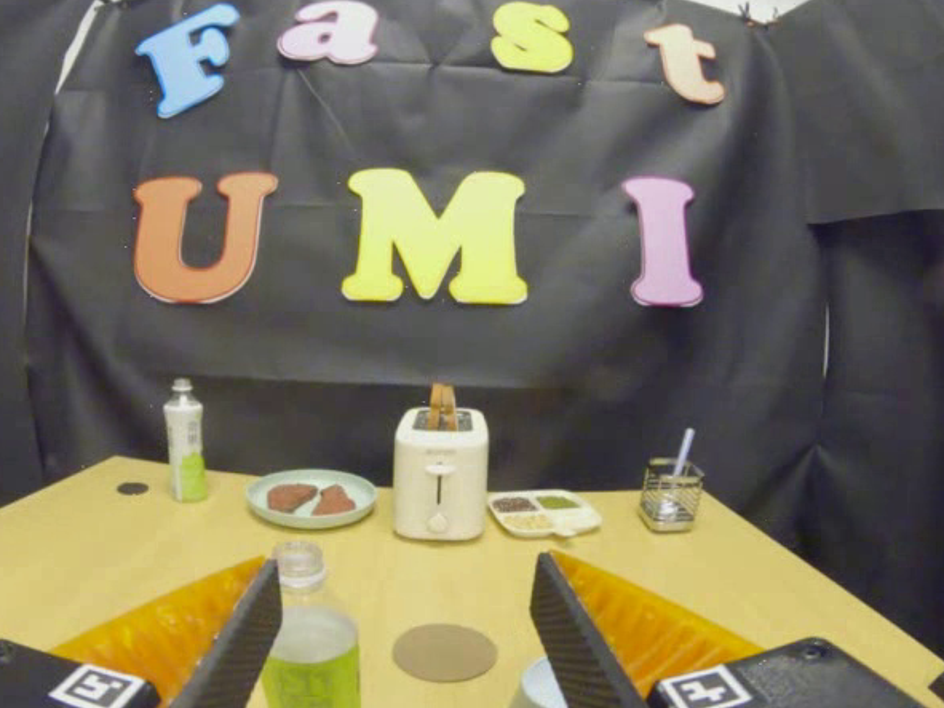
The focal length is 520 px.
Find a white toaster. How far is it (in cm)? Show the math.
Location: (440, 451)
Opposite edges: (393, 473), (486, 473)
Span in the image = 486 - 393 = 93 px
Physical span ≈ 11.9 cm
Distance = focal length · physical span / span in the image = 520 · 11.9 / 93 = 66.5 cm
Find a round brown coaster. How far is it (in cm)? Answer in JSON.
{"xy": [440, 651], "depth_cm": 39.8}
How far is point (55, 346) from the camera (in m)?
0.906
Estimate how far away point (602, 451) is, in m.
0.909
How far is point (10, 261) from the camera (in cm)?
81.8
